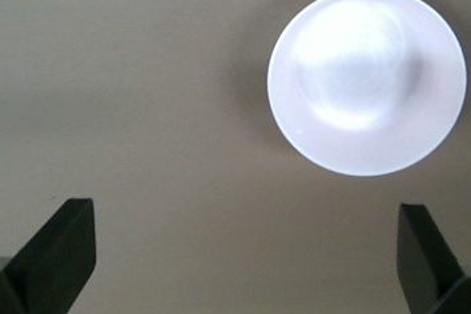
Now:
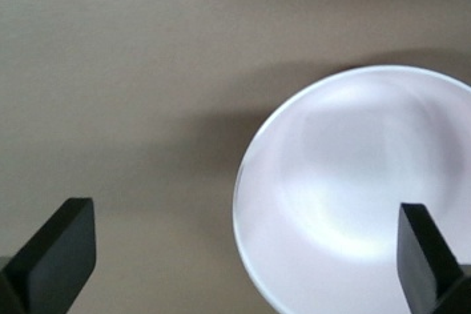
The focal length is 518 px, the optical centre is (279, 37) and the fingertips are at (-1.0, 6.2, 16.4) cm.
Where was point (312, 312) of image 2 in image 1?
[321, 155]
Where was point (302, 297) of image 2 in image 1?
[315, 147]
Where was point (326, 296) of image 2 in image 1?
[330, 148]
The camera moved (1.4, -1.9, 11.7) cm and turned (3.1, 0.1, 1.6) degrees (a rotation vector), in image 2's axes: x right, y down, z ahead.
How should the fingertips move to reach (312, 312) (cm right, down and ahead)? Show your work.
Match in image 1: (321, 155)
Lens distortion: small
With the camera's turn undone = (321, 155) rotated by (-3.1, -0.1, -1.6) degrees = (324, 184)
Parallax in y = 184 - 312 = -128 px
Pixels from centre = 184 - 37 = 147 px
Depth = (focal length * move down - pixels from centre * move ahead) / parallax = (518 * (-1.9) - 147 * 11.7) / (-128) = (-984.2 - 1719.9) / (-128) = -2704.1 / (-128) = 21.1 cm
Right of the camera = (x - centre x) * depth / focal length = (312 - 279) * 21.1 / 518 = 1.3 cm
Down from the camera = (y - centre y) * depth / focal length = (312 - 37) * 21.1 / 518 = 11.2 cm
From the fingertips = (right, down, depth) - fingertips = (1.3, 11.2, 21.1) - (-1.0, 6.2, 16.4) = (2.3, 5.0, 4.7) cm
Would the fingertips close on that exact spot? no
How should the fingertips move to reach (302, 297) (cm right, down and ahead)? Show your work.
Match in image 1: (315, 147)
Lens distortion: small
With the camera's turn undone = (315, 147) rotated by (-3.1, -0.1, -1.6) degrees = (318, 176)
Parallax in y = 176 - 297 = -121 px
Pixels from centre = 176 - 37 = 139 px
Depth = (focal length * move down - pixels from centre * move ahead) / parallax = (518 * (-1.9) - 139 * 11.7) / (-121) = (-984.2 - 1626.3) / (-121) = -2610.5 / (-121) = 21.6 cm
Right of the camera = (x - centre x) * depth / focal length = (302 - 279) * 21.6 / 518 = 1.0 cm
Down from the camera = (y - centre y) * depth / focal length = (297 - 37) * 21.6 / 518 = 10.8 cm
From the fingertips = (right, down, depth) - fingertips = (1.0, 10.8, 21.6) - (-1.0, 6.2, 16.4) = (2.0, 4.6, 5.2) cm
Would the fingertips close on that exact spot? no
